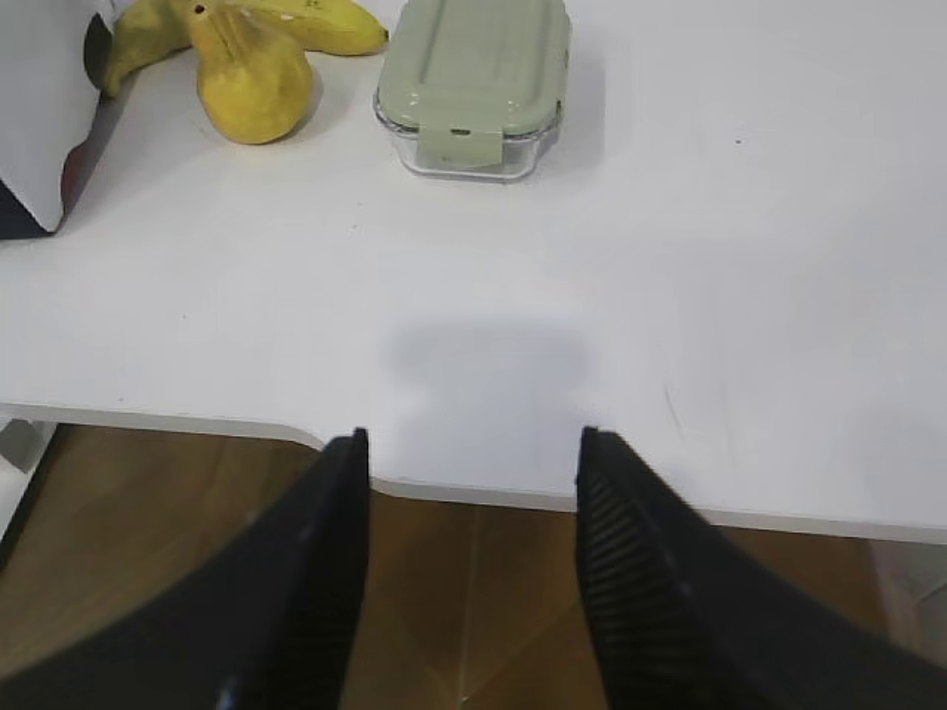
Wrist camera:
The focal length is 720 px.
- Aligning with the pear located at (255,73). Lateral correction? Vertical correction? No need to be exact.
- Left by 117 millimeters, then up by 32 millimeters.
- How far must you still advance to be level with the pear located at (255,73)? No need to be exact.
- 349 millimeters.
